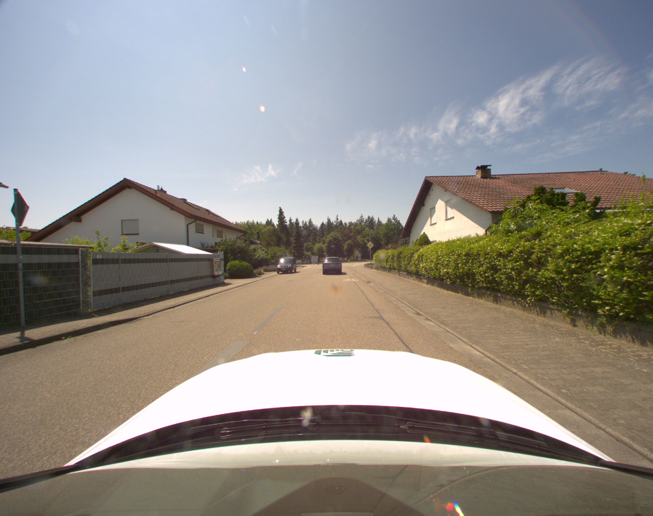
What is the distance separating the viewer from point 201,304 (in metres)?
8.93

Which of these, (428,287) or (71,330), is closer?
(71,330)

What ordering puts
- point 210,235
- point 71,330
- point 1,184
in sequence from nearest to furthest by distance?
point 71,330, point 1,184, point 210,235

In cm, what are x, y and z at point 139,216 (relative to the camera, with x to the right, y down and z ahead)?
(-1605, -334, 2053)

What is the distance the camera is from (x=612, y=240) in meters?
3.79

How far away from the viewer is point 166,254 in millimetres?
11126

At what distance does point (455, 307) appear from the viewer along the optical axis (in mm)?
6938

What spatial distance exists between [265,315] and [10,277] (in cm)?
609

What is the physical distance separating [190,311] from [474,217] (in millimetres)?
15252

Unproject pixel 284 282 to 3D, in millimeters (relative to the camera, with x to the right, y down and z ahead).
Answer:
(-3146, 1687, 16448)

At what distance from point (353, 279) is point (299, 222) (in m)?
58.5

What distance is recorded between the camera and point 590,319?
14.5 ft

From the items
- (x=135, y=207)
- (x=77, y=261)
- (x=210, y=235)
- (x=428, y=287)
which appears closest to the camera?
(x=77, y=261)

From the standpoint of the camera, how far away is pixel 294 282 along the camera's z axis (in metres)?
15.8

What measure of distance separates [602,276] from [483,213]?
11.1 meters

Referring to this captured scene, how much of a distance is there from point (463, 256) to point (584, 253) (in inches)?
151

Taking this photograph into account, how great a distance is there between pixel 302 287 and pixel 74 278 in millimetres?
8308

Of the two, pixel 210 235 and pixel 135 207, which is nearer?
pixel 135 207

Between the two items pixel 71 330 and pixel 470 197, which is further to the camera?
pixel 470 197

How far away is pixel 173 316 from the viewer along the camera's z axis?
22.8 feet

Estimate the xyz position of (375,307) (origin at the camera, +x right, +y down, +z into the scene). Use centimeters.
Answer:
(134, 153, 740)

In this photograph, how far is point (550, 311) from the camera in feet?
17.2

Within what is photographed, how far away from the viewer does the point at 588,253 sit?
4.20m
